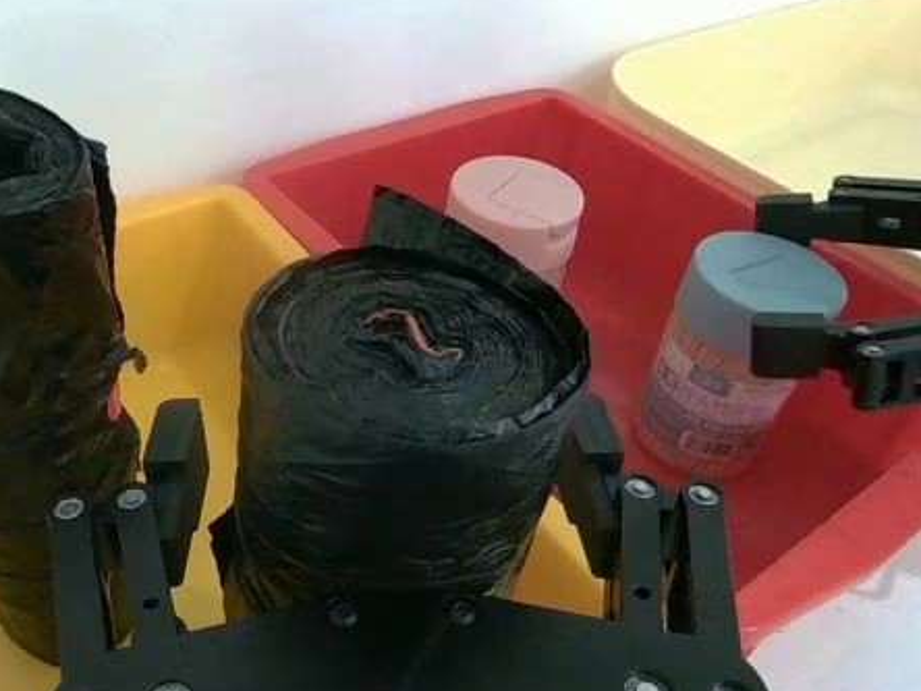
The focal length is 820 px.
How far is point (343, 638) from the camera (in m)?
0.11
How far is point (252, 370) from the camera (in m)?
0.12
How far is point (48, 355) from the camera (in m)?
0.17
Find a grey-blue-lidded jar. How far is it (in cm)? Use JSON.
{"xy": [706, 418], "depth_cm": 29.8}
